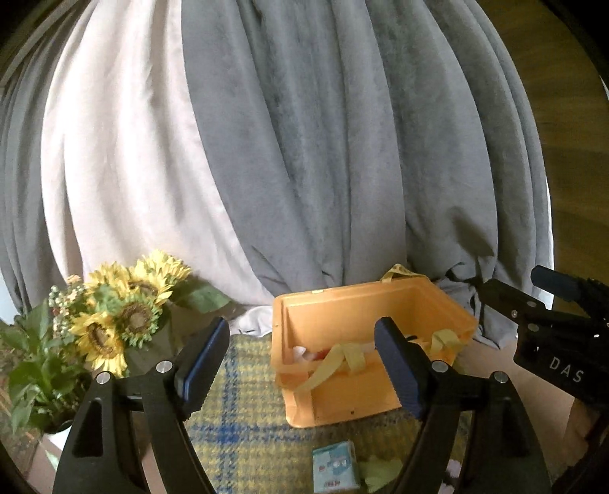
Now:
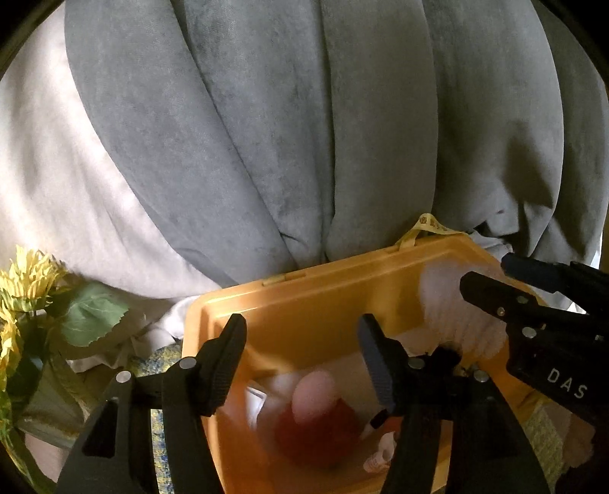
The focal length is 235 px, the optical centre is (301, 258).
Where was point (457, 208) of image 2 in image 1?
[428, 263]
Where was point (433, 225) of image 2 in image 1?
[401, 270]
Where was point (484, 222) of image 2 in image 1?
[450, 271]
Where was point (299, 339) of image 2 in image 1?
[326, 327]
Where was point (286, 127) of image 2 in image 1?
[329, 221]
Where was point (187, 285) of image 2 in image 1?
[261, 299]
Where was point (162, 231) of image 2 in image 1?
[251, 264]
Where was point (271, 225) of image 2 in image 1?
[318, 266]
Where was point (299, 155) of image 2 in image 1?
[334, 234]
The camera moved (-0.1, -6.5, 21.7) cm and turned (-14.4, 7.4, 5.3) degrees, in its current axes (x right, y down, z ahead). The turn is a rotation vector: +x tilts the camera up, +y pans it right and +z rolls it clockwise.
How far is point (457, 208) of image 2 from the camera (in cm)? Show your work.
In image 1: (428, 263)
Lens distortion: too large to triangulate
Estimated depth ≈ 26.5 cm
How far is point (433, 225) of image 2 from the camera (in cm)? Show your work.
In image 1: (401, 270)
Lens distortion: too large to triangulate
Estimated depth ≈ 20.3 cm
